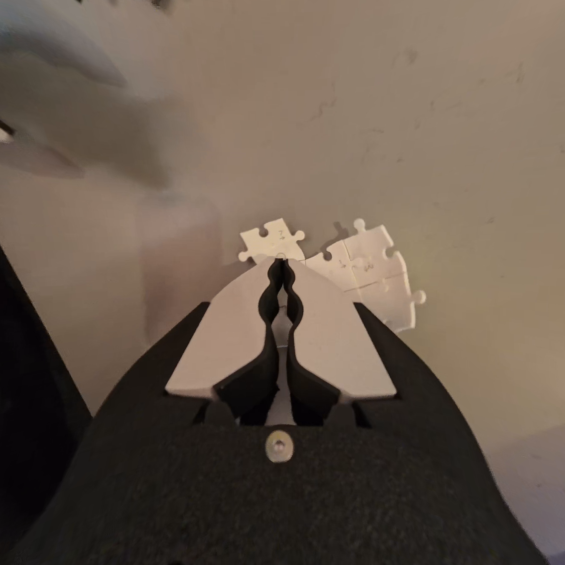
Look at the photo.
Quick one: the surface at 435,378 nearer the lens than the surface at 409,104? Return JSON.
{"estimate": true}

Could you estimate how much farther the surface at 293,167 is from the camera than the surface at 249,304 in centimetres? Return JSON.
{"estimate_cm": 4.7}

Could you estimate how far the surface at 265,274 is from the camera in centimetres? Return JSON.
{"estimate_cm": 11.1}

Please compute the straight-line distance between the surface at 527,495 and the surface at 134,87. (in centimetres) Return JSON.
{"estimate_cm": 35.4}

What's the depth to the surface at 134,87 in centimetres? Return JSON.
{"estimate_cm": 13.9}

